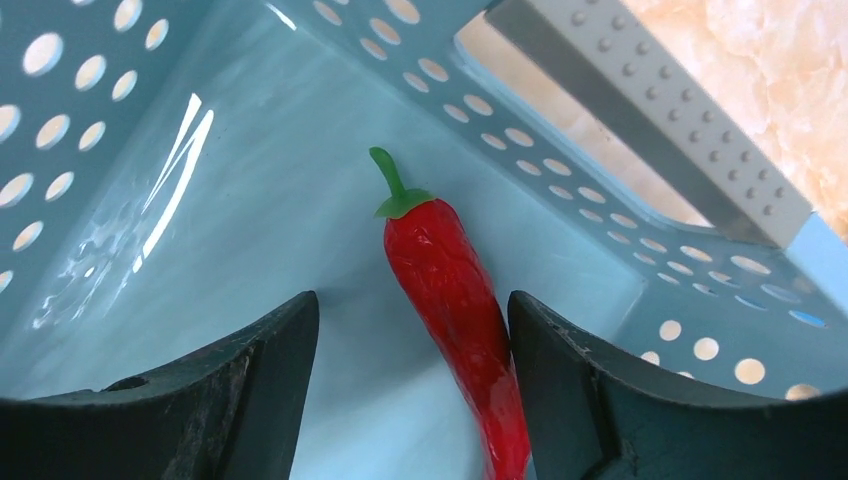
### Estimate the left/right move needed to align the gripper with the red chili at x=440, y=272. Answer in centimeters. Use signs: + is left.
-0.9

### how far r the fingers from the light-blue basket at x=192, y=194
Answer in centimeters.
7.8

